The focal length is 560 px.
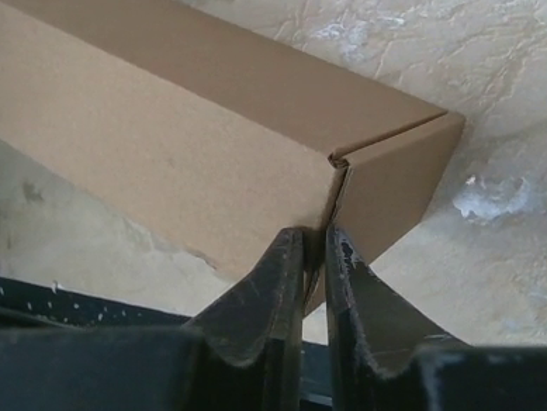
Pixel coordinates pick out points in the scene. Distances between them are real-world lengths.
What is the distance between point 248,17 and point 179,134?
0.362 ft

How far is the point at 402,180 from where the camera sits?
0.174 meters

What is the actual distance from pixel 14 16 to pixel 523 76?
0.587 ft

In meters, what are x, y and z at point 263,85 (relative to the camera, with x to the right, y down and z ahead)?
(-0.003, -0.038, 0.176)

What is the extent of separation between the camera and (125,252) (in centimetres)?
35.2

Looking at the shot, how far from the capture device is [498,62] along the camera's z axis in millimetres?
192

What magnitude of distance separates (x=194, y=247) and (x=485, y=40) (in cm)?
12.6

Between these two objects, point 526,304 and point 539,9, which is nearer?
point 539,9

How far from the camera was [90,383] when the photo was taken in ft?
0.121

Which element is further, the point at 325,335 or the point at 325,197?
the point at 325,335

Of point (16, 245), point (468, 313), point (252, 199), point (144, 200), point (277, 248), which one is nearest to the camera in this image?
point (277, 248)

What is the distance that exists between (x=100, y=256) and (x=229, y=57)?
214 mm

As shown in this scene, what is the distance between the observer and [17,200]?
410mm

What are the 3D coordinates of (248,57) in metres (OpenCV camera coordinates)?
(-0.009, -0.055, 0.203)

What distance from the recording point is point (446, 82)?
0.205 metres

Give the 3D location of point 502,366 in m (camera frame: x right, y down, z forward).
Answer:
(0.015, 0.011, 0.036)

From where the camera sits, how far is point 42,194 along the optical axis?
38.8 centimetres

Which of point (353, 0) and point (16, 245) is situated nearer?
point (353, 0)

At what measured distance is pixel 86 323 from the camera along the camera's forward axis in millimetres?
402

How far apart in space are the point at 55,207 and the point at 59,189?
0.051 ft

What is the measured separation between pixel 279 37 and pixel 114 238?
0.583 ft

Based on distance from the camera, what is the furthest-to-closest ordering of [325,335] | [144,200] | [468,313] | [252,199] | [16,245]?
1. [16,245]
2. [325,335]
3. [468,313]
4. [144,200]
5. [252,199]

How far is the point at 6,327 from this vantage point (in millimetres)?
470
